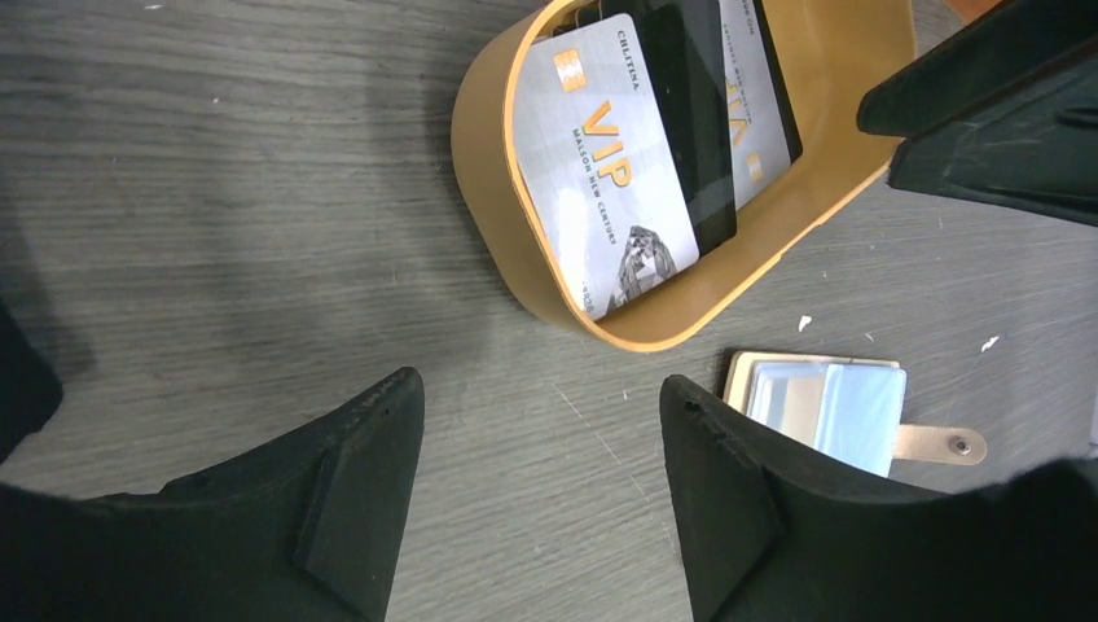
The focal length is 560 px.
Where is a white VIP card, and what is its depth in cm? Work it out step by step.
Location: (592, 152)
Opposite edges: (559, 36), (635, 297)
Span in the image = sqrt((635 - 559)**2 + (297 - 36)**2) = 272 px
True span ~ 8.4 cm
Depth = focal length * true span / span in the image = 560 * 8.4 / 272 = 17.3 cm
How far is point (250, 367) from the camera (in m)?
0.15
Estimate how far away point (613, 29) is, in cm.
17.1
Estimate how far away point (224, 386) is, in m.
0.14
